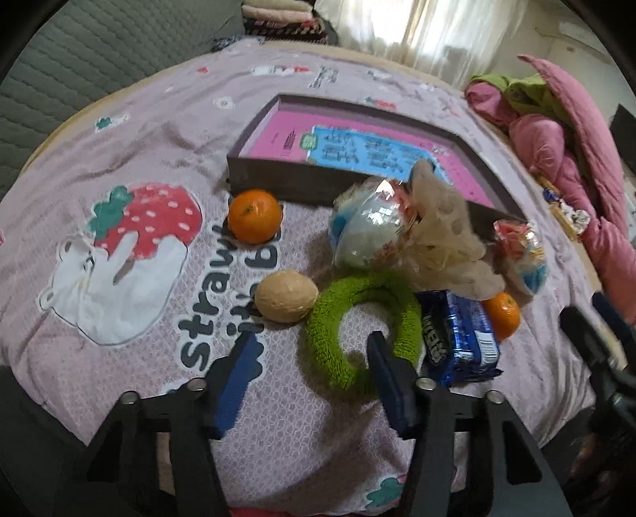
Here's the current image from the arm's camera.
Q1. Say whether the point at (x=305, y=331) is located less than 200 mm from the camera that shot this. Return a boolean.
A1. true

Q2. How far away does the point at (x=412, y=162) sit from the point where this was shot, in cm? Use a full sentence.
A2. The point at (x=412, y=162) lies at roughly 26.2 cm from the camera.

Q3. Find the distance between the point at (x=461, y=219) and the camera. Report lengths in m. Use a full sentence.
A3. The point at (x=461, y=219) sits 0.114 m from the camera.

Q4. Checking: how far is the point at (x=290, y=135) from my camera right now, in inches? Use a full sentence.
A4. The z-distance from the camera to the point at (x=290, y=135) is 10.3 in.

